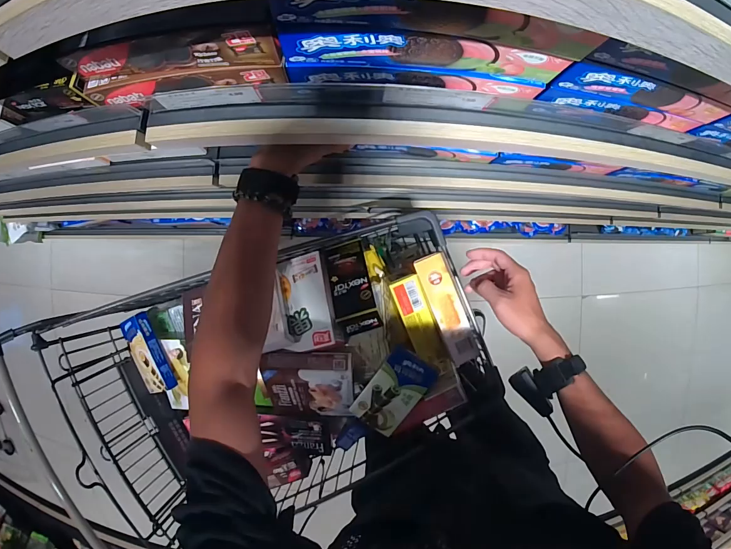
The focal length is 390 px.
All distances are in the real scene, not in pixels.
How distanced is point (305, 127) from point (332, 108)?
0.029 meters

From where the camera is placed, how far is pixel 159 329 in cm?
70.1

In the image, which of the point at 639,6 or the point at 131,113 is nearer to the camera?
the point at 639,6

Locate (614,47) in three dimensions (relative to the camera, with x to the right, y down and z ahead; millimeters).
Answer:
(161, -153, 184)

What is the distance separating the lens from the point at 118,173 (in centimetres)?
55.1

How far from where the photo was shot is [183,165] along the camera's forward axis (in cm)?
53.6

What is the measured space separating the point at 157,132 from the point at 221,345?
202mm

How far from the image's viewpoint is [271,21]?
0.199 meters

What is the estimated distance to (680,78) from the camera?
196 mm

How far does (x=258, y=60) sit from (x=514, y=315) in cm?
37.7

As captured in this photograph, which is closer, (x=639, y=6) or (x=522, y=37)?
(x=639, y=6)

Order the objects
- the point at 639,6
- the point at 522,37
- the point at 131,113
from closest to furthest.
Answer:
the point at 639,6
the point at 522,37
the point at 131,113

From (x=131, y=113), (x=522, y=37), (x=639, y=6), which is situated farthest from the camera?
(x=131, y=113)

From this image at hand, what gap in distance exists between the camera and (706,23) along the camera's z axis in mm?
93

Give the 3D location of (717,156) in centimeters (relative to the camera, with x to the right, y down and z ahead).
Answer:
(44.7, -14.7, 32.2)

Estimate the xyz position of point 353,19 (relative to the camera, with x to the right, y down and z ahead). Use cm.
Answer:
(-1.4, -15.2, 19.7)

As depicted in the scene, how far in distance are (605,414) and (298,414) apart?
540 mm

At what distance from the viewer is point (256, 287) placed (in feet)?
1.158

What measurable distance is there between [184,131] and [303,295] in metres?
0.392

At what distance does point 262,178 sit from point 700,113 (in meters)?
0.445

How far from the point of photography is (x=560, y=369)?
396mm

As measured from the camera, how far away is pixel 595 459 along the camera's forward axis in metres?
0.352
